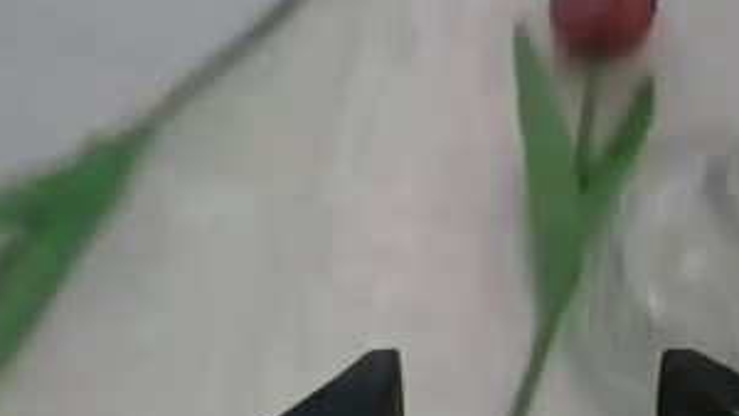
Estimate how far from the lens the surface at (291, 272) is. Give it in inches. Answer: about 10.8 in
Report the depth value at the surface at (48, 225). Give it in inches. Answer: about 10.9 in
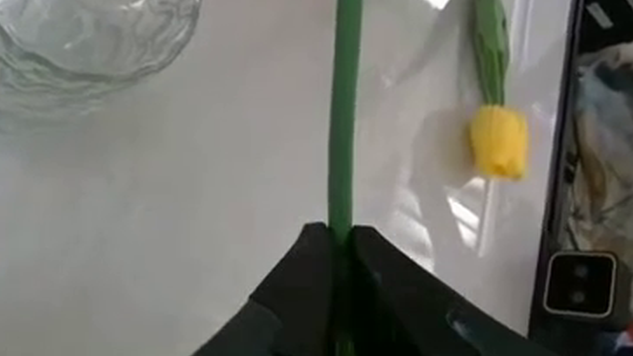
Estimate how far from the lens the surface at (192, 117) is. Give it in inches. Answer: about 9.6 in
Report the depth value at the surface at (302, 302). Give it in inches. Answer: about 3.0 in
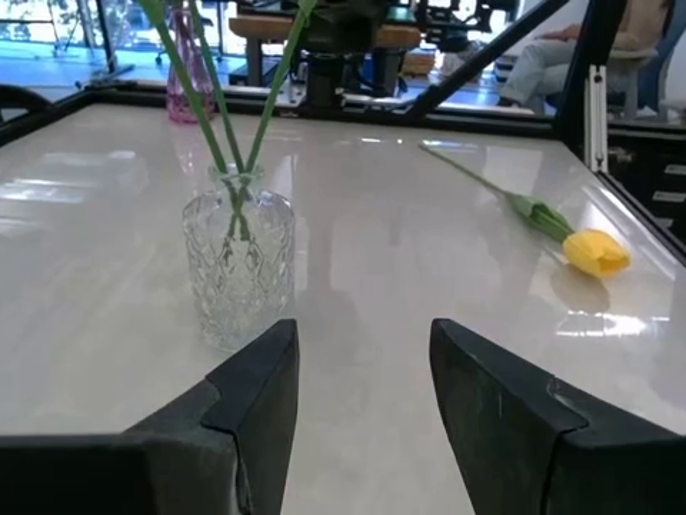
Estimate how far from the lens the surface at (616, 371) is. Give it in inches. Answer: about 11.7 in
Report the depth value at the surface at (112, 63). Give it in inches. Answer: about 166.9 in
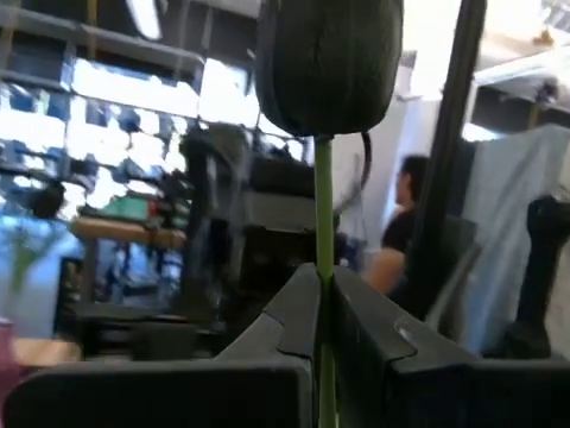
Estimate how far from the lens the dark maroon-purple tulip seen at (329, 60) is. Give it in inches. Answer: about 3.6 in
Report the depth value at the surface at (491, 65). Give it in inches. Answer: about 151.2 in
